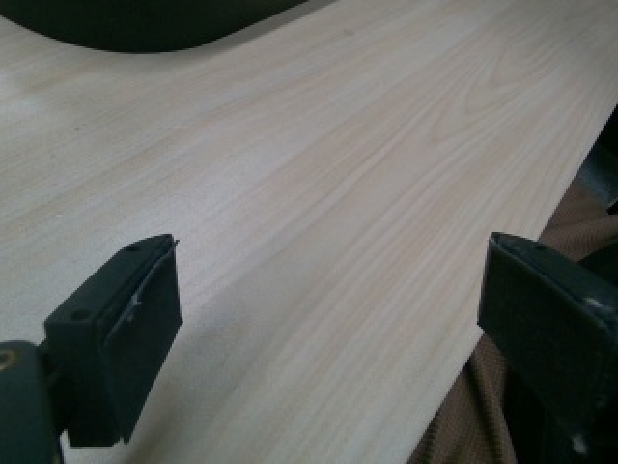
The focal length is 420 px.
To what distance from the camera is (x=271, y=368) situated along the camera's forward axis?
0.139 metres

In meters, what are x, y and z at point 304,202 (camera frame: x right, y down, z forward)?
(-0.002, -0.012, 0.175)

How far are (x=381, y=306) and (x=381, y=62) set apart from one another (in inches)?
5.75

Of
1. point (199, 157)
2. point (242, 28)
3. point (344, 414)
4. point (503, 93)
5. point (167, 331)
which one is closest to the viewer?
point (167, 331)

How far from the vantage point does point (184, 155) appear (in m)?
0.166

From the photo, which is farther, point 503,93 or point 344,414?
point 503,93

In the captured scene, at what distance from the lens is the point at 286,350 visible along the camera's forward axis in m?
0.143

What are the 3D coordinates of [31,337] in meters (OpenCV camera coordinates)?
(-0.082, 0.031, 0.119)

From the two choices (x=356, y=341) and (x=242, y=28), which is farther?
(x=242, y=28)

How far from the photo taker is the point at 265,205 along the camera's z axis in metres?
0.168

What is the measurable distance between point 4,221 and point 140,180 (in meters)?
0.045

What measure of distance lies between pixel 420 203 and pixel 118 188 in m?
0.130

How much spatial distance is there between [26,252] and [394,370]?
0.431 feet

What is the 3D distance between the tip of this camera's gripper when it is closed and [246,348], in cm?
4.8

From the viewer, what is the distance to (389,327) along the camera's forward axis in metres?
0.161

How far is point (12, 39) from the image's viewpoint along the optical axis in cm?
16.3

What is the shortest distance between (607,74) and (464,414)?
0.281 m

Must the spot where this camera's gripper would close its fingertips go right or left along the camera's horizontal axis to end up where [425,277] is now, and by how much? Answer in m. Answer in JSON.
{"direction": "right", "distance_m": 0.044}

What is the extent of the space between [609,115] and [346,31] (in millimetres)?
197

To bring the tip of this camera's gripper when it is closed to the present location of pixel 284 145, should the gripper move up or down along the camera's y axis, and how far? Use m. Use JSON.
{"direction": "up", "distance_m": 0.046}

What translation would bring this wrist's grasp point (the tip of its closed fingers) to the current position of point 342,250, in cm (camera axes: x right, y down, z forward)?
(0.9, 0.0, 5.6)

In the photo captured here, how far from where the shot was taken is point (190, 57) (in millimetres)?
192

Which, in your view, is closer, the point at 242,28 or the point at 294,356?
the point at 294,356

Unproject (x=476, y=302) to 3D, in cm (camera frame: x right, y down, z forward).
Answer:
(7.0, 3.0, 18.0)

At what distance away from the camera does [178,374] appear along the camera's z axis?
128 mm

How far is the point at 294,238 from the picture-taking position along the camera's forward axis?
0.165m

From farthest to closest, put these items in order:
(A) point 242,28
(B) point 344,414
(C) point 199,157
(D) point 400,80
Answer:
(D) point 400,80 → (A) point 242,28 → (C) point 199,157 → (B) point 344,414
